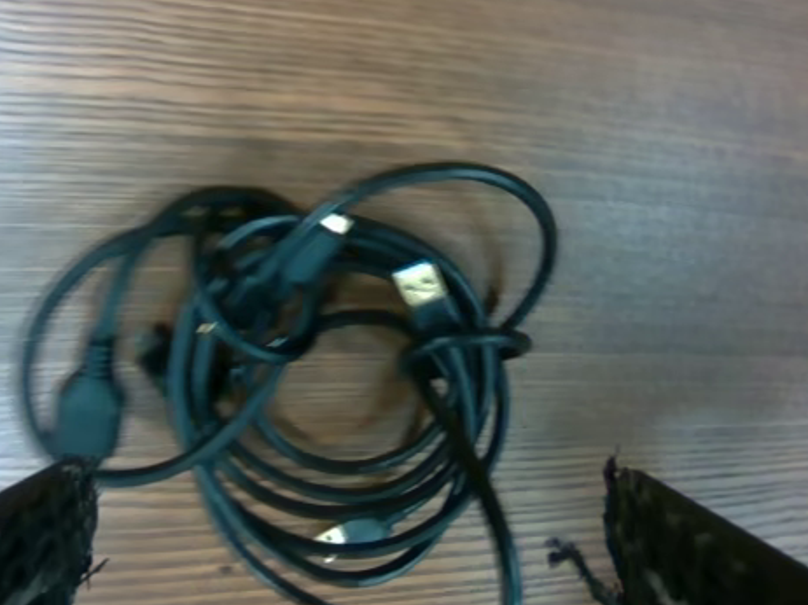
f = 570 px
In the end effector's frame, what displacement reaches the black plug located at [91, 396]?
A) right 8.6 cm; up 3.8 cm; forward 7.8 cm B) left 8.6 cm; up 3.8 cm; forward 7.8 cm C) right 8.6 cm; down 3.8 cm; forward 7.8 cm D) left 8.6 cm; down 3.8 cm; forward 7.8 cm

D

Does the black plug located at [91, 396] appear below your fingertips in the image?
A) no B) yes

A

